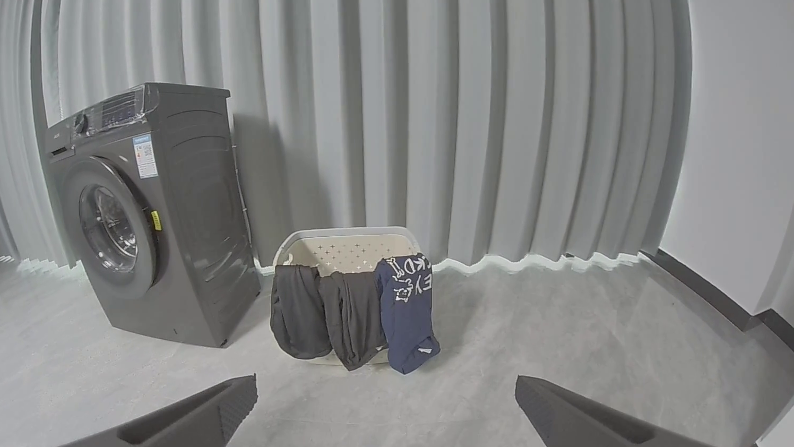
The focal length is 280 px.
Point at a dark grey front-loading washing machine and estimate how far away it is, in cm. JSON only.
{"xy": [140, 169], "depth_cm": 57.1}
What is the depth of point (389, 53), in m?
0.921
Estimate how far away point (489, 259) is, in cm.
134.5
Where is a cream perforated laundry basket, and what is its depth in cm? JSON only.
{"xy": [353, 248], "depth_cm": 89.4}
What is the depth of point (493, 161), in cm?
111.5
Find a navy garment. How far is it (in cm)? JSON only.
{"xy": [405, 276], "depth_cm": 62.3}
